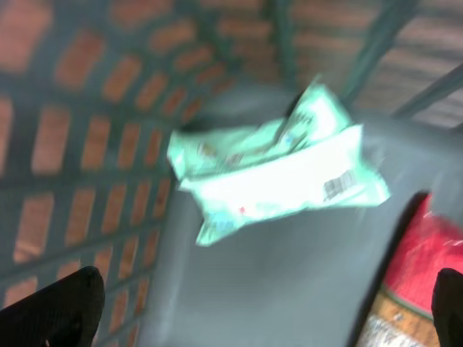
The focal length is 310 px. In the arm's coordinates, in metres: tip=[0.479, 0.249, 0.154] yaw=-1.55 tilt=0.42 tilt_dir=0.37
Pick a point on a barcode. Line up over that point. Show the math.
Barcode: pixel (338, 184)
Spot straight below the gripper: (289, 211)
Error right in the image ≈ 0.030 m
Error up in the image ≈ 0.022 m
Image right, in the arm's axes = (cos(yaw), sin(yaw)) = (cos(-1.55), sin(-1.55)) = (0.021, -1.000)
Image up, in the arm's axes = (-sin(yaw), cos(yaw)) = (1.000, 0.021)
Move = error right · image right + error up · image up = 0.030 · (0.021, -1.000) + 0.022 · (1.000, 0.021) = (0.023, -0.030) m
Goal = tip + move = (0.479, 0.249) + (0.023, -0.030) = (0.502, 0.219) m
Length of the move = √(0.023² + (-0.030)²) = 0.038 m
Lined up to begin with (within 0.02 m)? 0.038 ≥ 0.02, so no
